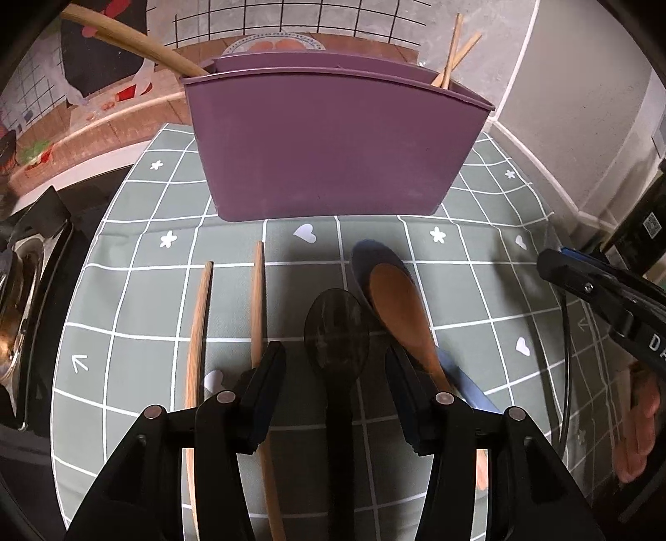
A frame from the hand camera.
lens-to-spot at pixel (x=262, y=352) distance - 125 mm.
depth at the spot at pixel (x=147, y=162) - 188 mm.
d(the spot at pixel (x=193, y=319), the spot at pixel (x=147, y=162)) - 190 mm.
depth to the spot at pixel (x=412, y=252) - 172 mm.
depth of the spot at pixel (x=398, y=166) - 150 mm.
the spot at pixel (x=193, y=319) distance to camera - 129 mm.
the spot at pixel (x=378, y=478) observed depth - 96 mm.
